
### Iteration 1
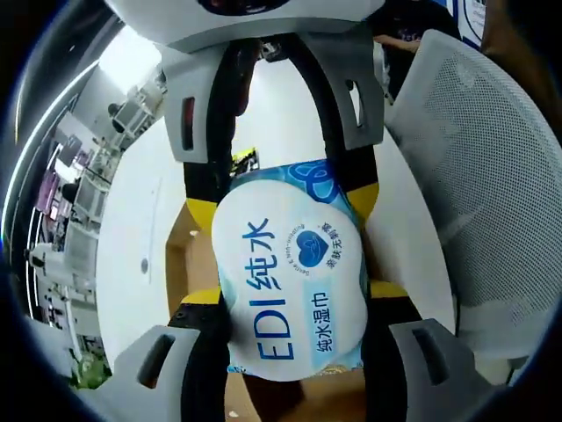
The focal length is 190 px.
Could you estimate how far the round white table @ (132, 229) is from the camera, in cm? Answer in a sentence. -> The scene depth at the round white table @ (132, 229) is 42.2 centimetres.
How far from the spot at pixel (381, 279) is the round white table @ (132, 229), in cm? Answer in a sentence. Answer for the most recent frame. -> The 3D distance between the round white table @ (132, 229) and the spot at pixel (381, 279) comes to 64.4 centimetres.
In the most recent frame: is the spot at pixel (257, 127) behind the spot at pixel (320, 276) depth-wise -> yes

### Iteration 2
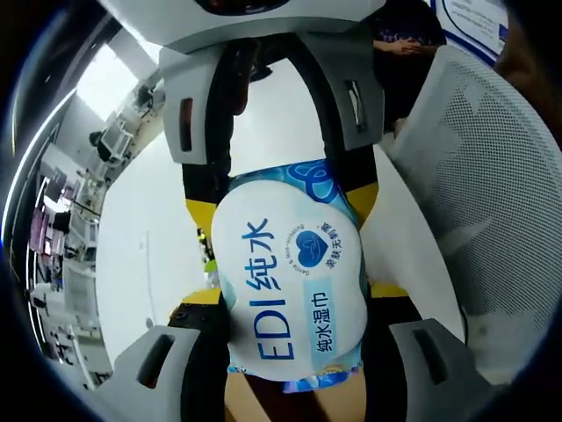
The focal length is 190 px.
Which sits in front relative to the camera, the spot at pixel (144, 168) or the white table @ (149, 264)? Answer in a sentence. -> Between the spot at pixel (144, 168) and the white table @ (149, 264), the one more in the foreground is the white table @ (149, 264).
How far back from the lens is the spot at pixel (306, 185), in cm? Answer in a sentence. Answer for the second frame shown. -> The spot at pixel (306, 185) lies at roughly 9.9 centimetres from the camera.

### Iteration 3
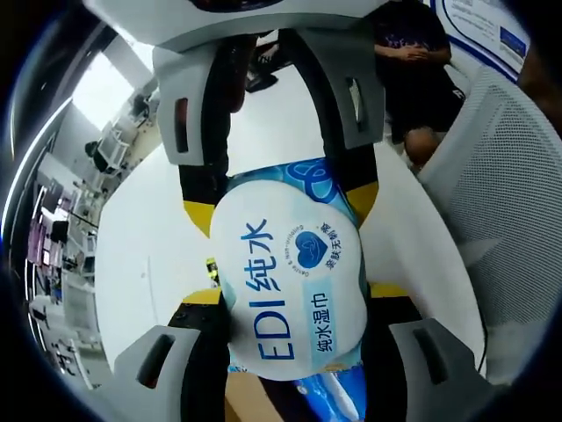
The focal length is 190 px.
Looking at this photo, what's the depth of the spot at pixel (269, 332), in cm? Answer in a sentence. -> Seen from the camera, the spot at pixel (269, 332) lies at a depth of 7.3 centimetres.
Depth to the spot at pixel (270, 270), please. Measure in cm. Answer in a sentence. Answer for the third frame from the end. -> The distance between the lens and the spot at pixel (270, 270) is 8.2 centimetres.
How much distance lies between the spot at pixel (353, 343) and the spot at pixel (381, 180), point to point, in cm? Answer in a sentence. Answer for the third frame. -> The distance of the spot at pixel (353, 343) from the spot at pixel (381, 180) is about 23.9 centimetres.
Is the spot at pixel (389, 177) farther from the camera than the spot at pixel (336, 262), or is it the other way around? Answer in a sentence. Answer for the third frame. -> Given the spot at pixel (389, 177) and the spot at pixel (336, 262), the farther one from the lens is the spot at pixel (389, 177).
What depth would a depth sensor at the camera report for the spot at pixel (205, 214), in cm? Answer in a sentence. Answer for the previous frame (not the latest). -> Looking through the camera, the spot at pixel (205, 214) is about 10.2 centimetres away.
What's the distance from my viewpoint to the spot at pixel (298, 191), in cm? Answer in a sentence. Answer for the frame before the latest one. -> The estimated depth of the spot at pixel (298, 191) from the camera is 9.3 centimetres.
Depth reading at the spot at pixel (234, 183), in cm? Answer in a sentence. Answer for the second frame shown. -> Measured from the camera, the spot at pixel (234, 183) is 9.9 centimetres away.
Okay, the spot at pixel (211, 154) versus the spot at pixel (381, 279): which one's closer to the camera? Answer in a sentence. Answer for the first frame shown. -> Depth-wise, of the spot at pixel (211, 154) and the spot at pixel (381, 279), the nearer is the spot at pixel (211, 154).
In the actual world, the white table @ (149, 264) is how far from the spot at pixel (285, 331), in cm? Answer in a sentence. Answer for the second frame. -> As the crow flies, the white table @ (149, 264) to the spot at pixel (285, 331) is 44.6 centimetres.
